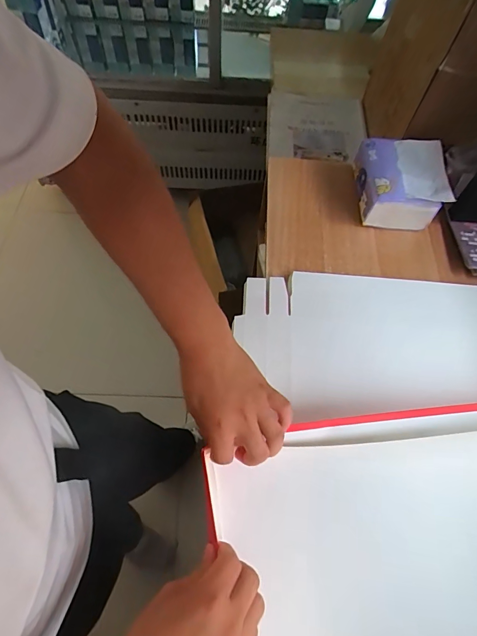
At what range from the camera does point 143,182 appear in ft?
0.91

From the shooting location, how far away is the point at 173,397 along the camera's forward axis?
1.19 meters

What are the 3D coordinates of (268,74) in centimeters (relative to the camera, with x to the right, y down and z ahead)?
(10.7, -87.7, 131.1)

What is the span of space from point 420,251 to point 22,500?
565mm

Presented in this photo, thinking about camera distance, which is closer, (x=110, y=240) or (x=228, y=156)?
(x=110, y=240)

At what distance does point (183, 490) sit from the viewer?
1094 mm

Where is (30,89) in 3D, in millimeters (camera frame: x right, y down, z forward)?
(-118, -129, 206)

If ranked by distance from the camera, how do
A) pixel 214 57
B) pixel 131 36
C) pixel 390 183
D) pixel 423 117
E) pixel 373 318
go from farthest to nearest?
1. pixel 131 36
2. pixel 214 57
3. pixel 423 117
4. pixel 390 183
5. pixel 373 318

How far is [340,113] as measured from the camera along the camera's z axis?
0.82 metres

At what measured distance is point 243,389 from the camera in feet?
1.10

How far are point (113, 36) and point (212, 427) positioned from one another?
1.57 m

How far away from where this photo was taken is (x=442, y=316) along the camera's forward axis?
47.2 cm

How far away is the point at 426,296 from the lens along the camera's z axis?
1.589 ft

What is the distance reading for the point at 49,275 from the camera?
1.28m

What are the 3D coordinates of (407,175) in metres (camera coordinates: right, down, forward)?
(0.251, -0.211, 0.540)

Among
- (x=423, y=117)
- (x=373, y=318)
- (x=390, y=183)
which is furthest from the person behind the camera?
(x=423, y=117)

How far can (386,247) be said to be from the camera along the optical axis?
1.766ft

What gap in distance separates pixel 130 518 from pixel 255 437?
0.78 metres

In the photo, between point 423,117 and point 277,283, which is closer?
point 277,283

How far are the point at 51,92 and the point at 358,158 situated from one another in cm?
49.5

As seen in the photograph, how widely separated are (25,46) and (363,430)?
0.41 meters

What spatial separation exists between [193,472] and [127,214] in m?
1.00

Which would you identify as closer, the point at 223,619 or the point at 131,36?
the point at 223,619
